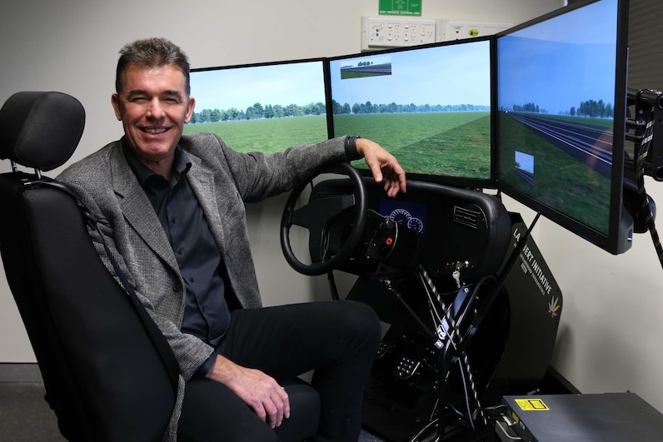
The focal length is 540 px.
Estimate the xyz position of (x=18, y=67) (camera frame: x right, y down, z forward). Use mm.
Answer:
(-1307, -640, 2231)

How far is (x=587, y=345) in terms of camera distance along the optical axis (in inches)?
82.0

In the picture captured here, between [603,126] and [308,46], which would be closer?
[603,126]

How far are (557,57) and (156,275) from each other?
1116mm

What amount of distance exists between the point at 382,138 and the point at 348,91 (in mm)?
221

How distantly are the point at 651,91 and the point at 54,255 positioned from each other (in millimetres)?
1207

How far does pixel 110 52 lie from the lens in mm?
2231

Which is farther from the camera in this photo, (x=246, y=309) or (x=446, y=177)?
(x=446, y=177)

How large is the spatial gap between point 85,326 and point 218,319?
0.50m

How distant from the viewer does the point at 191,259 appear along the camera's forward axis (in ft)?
4.85

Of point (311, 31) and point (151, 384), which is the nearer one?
point (151, 384)

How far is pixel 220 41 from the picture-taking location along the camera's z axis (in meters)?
2.25

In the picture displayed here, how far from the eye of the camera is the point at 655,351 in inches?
66.7

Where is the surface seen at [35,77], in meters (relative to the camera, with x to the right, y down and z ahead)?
(-1.24, -0.60, 2.24)

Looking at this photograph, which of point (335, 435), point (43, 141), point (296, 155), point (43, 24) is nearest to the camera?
point (43, 141)

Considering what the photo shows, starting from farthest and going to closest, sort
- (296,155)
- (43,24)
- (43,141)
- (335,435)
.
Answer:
1. (43,24)
2. (296,155)
3. (335,435)
4. (43,141)

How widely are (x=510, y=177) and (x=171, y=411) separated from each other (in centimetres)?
117

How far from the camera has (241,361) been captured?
1.51m

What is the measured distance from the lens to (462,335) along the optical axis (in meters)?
1.79

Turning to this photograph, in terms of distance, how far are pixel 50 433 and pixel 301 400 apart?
1328mm

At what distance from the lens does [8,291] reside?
2.42 meters

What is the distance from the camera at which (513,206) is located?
2.47 metres

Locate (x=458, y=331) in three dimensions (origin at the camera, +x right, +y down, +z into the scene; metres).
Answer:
(0.40, 0.35, 1.71)
